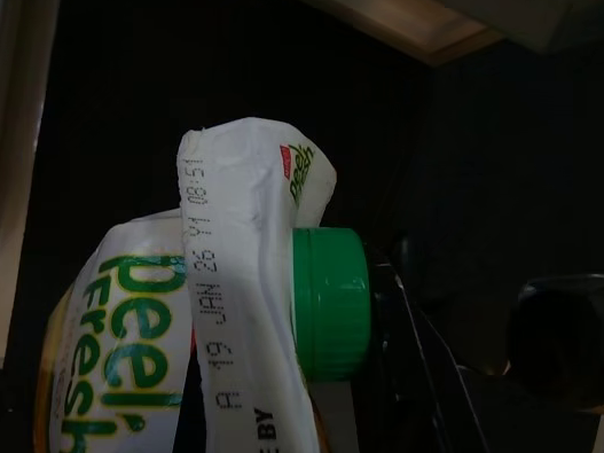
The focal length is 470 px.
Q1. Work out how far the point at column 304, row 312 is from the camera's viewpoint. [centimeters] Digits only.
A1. 7.4

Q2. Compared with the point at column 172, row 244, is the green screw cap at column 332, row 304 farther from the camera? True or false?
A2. False.

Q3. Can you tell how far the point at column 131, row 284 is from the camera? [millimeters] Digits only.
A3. 91

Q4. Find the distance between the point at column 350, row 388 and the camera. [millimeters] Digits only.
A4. 82

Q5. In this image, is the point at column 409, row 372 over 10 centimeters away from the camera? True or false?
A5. False.

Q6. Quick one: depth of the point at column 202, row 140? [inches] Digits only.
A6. 3.4

